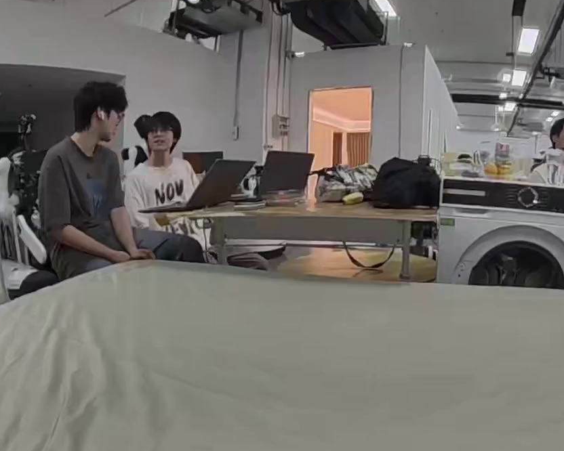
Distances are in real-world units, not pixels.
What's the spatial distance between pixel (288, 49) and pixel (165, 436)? ~6.97 metres
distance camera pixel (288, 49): The depth is 6.51 metres.
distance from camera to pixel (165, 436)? The depth is 0.38 metres.
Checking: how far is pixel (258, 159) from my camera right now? Maybe 6.36 metres.
